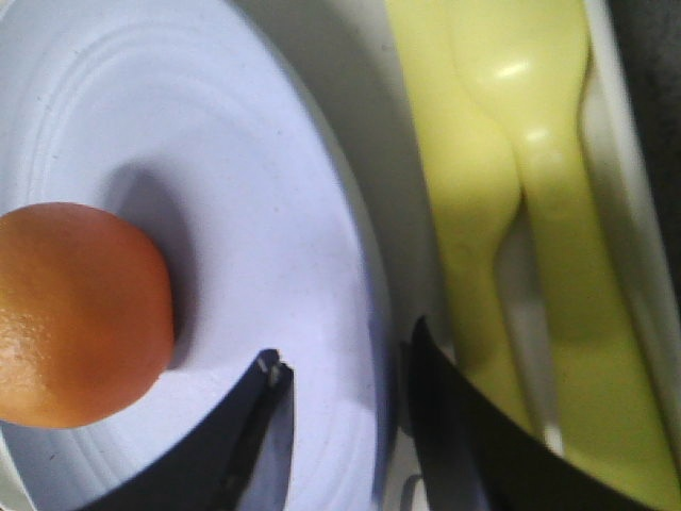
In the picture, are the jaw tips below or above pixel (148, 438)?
above

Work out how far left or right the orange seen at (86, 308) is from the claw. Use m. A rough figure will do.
left by 0.07m

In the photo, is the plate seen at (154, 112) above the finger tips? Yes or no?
yes

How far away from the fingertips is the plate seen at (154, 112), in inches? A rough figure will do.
5in

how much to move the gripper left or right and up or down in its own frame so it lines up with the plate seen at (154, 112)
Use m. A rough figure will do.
left by 0.07m and up by 0.05m

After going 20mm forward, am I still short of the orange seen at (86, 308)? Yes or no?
yes

